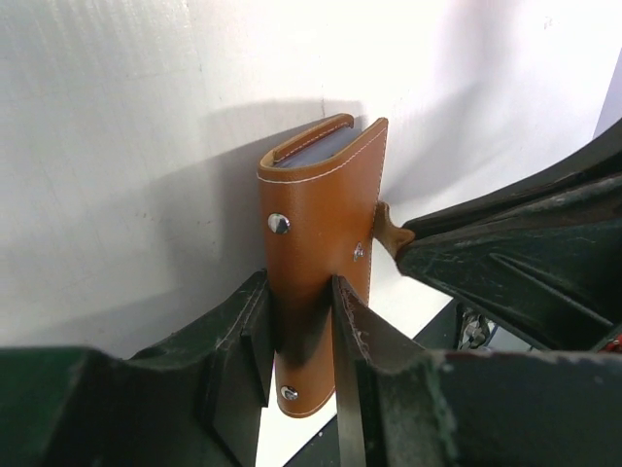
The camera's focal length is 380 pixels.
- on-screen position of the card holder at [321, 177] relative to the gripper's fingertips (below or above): Above.
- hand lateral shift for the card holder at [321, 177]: Right by 0.6 cm.
